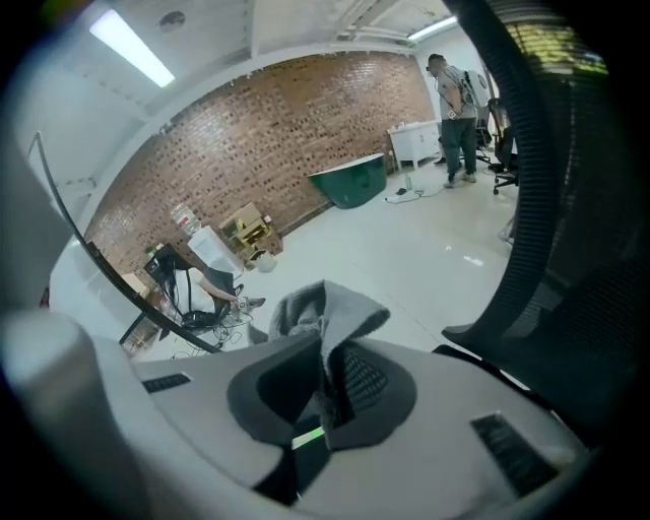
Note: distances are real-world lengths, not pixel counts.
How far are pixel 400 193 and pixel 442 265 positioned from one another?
1472 millimetres

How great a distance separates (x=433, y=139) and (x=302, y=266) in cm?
353.9

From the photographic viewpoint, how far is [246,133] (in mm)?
1649

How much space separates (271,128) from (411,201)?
86.78 inches

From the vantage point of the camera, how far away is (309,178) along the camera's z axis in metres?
2.234

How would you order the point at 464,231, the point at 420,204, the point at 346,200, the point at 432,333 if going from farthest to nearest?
the point at 346,200, the point at 420,204, the point at 464,231, the point at 432,333

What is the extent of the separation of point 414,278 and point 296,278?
1.143 metres

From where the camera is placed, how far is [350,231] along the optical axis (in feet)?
6.086

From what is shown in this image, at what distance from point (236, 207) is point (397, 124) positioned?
11.153ft

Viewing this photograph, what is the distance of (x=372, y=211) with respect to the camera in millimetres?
1989

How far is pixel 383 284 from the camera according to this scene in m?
1.142

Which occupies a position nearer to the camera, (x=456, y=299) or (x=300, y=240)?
(x=456, y=299)

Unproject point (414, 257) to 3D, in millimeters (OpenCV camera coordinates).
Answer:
(761, 2, 1190)

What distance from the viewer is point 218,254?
1903mm

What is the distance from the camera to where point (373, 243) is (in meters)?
1.534

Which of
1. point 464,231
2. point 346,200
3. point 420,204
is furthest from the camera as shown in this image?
point 346,200

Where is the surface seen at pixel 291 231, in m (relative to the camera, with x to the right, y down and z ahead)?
(-0.552, -0.437, 2.496)

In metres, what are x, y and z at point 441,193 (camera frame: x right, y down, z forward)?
(1.542, -0.848, 1.659)

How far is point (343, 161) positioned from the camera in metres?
2.328

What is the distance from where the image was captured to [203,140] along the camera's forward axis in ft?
4.786

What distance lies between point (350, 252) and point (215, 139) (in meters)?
2.371

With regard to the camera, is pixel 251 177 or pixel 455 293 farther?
pixel 251 177
